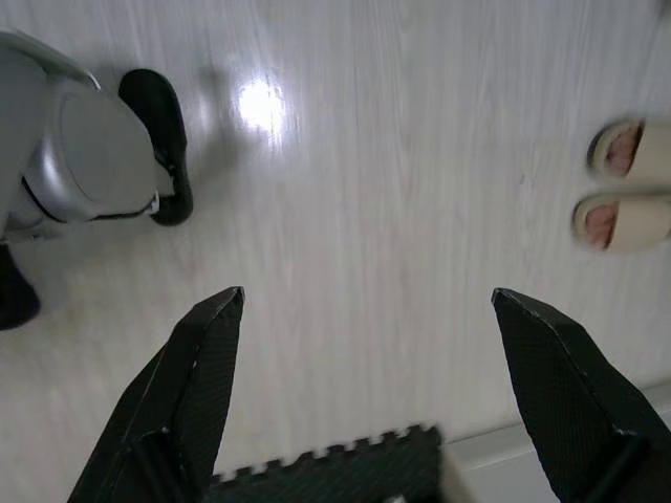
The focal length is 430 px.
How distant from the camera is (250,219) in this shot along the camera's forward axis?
59.4 cm

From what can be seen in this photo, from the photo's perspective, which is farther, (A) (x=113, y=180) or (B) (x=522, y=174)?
(B) (x=522, y=174)

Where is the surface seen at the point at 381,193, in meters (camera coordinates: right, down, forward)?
(0.068, -0.077, 0.624)

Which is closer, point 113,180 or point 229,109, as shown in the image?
point 113,180

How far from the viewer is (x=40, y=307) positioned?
0.56 metres

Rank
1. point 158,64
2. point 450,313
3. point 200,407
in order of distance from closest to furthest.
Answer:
point 200,407, point 158,64, point 450,313

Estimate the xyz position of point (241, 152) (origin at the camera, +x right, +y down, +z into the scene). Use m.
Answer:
(-0.124, -0.124, 0.564)

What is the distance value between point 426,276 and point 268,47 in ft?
1.33

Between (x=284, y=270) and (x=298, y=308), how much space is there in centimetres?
6.5

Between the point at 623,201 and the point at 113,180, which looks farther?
the point at 623,201

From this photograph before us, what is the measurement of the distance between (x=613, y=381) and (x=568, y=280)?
0.77m

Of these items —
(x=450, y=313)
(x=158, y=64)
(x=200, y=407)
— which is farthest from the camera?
(x=450, y=313)

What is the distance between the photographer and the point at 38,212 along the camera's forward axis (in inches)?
8.73

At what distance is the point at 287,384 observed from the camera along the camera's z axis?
2.263 ft

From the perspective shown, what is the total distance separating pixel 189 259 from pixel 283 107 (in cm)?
24.4

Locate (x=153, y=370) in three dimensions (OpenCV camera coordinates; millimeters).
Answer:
(-32, 22, 75)

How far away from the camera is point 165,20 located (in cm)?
49.6

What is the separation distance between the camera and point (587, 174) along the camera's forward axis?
681 mm

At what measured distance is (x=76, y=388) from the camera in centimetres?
62.0

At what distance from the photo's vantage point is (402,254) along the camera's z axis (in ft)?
2.17

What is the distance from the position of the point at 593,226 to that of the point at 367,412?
48.8cm

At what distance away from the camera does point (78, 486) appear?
0.06 m

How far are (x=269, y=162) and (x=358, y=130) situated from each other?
0.13 metres
